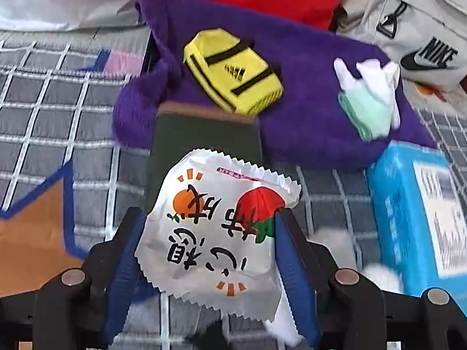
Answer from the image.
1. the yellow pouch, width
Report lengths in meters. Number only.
0.108
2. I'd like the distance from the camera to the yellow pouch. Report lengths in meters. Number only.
0.335
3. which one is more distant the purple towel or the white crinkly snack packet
purple towel
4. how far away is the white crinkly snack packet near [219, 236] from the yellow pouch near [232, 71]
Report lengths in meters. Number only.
0.242
